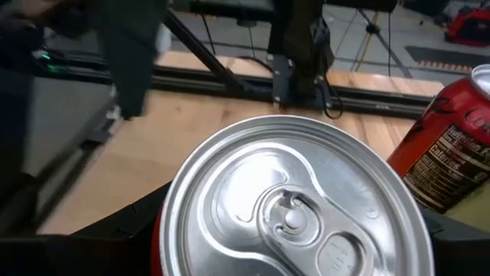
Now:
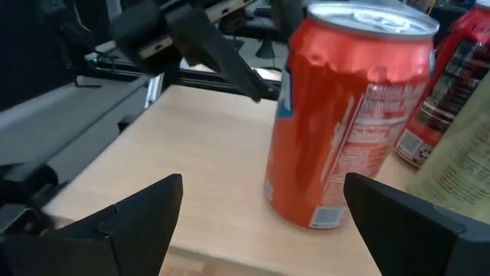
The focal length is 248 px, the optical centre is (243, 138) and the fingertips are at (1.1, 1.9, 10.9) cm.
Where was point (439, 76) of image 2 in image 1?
[422, 155]
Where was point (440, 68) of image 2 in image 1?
[424, 149]
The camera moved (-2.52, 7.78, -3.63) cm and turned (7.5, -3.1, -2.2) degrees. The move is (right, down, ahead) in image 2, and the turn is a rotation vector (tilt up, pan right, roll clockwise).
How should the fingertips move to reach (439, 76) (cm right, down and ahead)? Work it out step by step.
Match in image 1: (422, 155)
Lens distortion: small
With the camera's turn undone = (422, 155) rotated by (-7.5, 3.1, 2.2) degrees = (446, 197)
Shift in y = 197 - 76 = 121 px
Pixels from centre = 197 - 138 = 59 px
Depth = (focal length × move down - pixels from centre × move ahead) / shift = (248 × 7.78 - 59 × (-3.63)) / 121 = (1929.44 - (-214.17)) / 121 = 2143.61 / 121 = 17.7 cm
Right of the camera ≈ 14.2 cm
Down from the camera ≈ -4.5 cm
From the fingertips = (right, down, depth) - fingertips = (14.2, -4.5, 17.7) - (1.1, 1.9, 10.9) = (13.1, -6.4, 6.8) cm
Between the fingers? no
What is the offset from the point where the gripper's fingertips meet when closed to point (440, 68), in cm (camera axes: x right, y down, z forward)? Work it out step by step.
Match in image 1: (424, 149)
Lens distortion: small
With the camera's turn undone = (424, 149) rotated by (-7.5, 3.1, 2.2) degrees = (448, 191)
Shift in y = 191 - 68 = 123 px
Pixels from centre = 191 - 138 = 53 px
Depth = (focal length × move down - pixels from centre × move ahead) / shift = (248 × 7.78 - 53 × (-3.63)) / 123 = (1929.44 - (-192.39)) / 123 = 2121.83 / 123 = 17.3 cm
Right of the camera ≈ 14.0 cm
Down from the camera ≈ -4.9 cm
From the fingertips = (right, down, depth) - fingertips = (14.0, -4.9, 17.3) - (1.1, 1.9, 10.9) = (12.9, -6.8, 6.4) cm
Between the fingers? no
